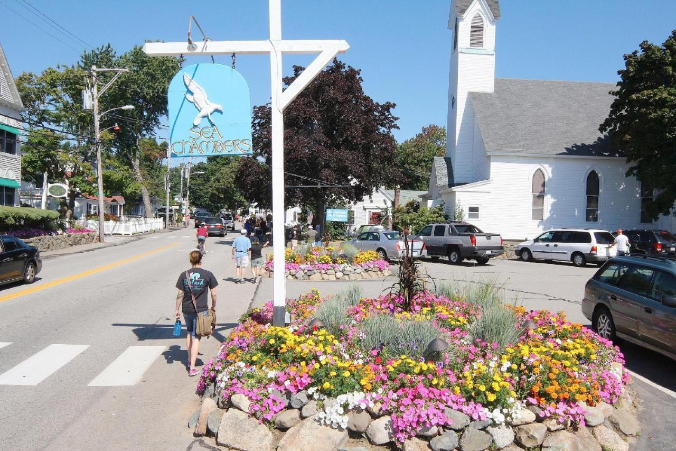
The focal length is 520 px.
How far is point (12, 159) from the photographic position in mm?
29047

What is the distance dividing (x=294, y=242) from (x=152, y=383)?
21.6 metres

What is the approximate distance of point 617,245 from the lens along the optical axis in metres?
22.1

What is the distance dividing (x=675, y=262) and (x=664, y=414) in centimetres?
284

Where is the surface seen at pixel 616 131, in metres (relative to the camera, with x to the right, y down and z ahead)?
(15.31, -5.15, 28.59)

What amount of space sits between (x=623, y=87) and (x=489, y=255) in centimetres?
1235

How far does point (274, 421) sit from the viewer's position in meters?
5.24

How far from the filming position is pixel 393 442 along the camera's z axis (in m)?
4.95

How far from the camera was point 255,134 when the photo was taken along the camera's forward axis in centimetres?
3494

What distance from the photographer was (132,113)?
59844 mm

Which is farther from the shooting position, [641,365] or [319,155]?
[319,155]

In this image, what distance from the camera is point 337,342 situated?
20.4ft

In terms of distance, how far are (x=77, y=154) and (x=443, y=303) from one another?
37.6 metres

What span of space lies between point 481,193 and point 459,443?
1074 inches

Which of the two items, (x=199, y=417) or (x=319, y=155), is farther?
(x=319, y=155)

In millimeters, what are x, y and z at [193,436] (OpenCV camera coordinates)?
(-1503, 2193, 5406)

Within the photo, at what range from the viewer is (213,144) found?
726 centimetres

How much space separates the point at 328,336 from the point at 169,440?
2054 mm

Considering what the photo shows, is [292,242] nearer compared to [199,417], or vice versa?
[199,417]

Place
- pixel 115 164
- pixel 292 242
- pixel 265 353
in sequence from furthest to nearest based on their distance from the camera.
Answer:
pixel 115 164 → pixel 292 242 → pixel 265 353

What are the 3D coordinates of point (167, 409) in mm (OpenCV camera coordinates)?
(-2013, 2166, 6121)

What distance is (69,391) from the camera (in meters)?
6.59

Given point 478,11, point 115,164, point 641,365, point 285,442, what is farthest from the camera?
point 115,164
